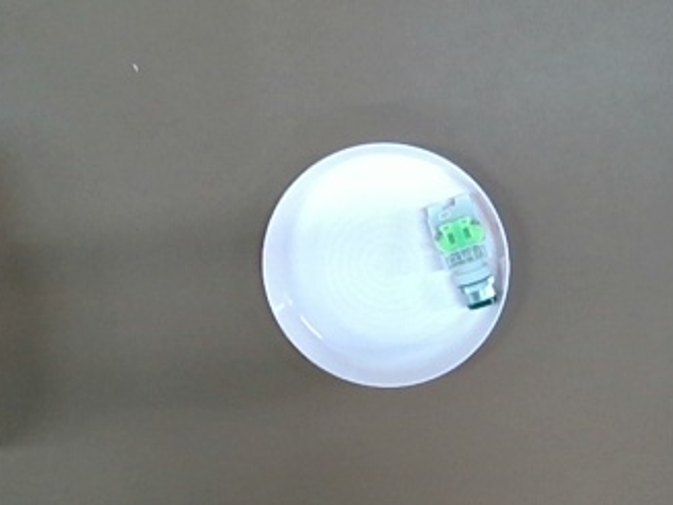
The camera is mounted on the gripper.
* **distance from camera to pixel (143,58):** 61.7 cm
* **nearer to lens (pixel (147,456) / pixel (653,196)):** Pixel (653,196)
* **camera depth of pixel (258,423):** 64.8 cm
